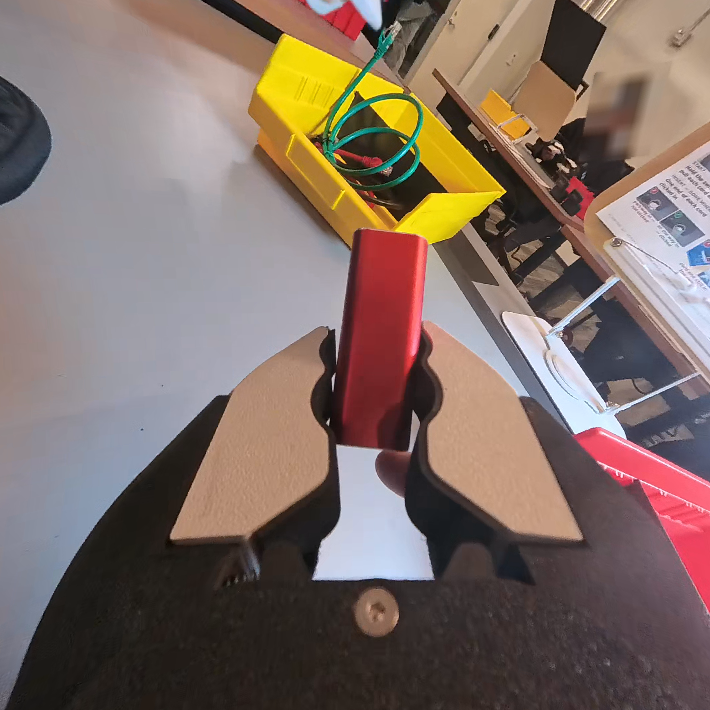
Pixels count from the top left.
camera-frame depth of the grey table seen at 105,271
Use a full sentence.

Judging by eye, the grey table seen at 105,271 is 227 mm from the camera.

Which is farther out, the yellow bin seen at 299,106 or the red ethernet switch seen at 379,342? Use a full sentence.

For the yellow bin seen at 299,106 versus the red ethernet switch seen at 379,342, the deeper object is the yellow bin.

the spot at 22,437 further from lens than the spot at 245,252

no

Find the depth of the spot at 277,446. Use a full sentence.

The spot at 277,446 lies at roughly 80 mm from the camera.

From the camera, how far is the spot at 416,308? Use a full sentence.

Relative to the camera, the spot at 416,308 sits at a depth of 107 mm.

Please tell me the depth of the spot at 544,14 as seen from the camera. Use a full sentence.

The spot at 544,14 sits 4056 mm from the camera.

